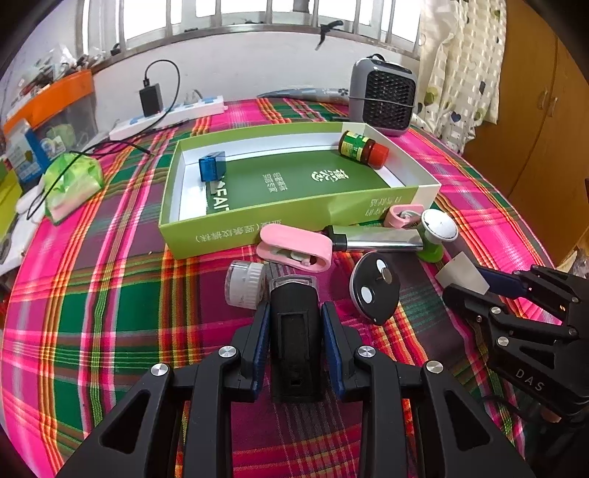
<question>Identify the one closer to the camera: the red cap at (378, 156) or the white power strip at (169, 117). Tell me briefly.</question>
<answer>That's the red cap.</answer>
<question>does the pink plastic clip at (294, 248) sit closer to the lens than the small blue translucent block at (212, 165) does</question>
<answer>Yes.</answer>
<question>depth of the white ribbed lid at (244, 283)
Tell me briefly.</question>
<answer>About 116 mm.</answer>
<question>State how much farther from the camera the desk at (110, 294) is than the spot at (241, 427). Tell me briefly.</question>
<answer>The desk at (110, 294) is farther by 39 mm.</answer>
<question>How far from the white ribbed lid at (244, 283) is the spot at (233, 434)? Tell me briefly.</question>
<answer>Roughly 84 mm.</answer>
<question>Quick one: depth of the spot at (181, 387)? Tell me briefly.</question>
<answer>Estimated at 61 mm.</answer>
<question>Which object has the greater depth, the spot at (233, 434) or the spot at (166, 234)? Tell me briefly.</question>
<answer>The spot at (166, 234) is further.</answer>
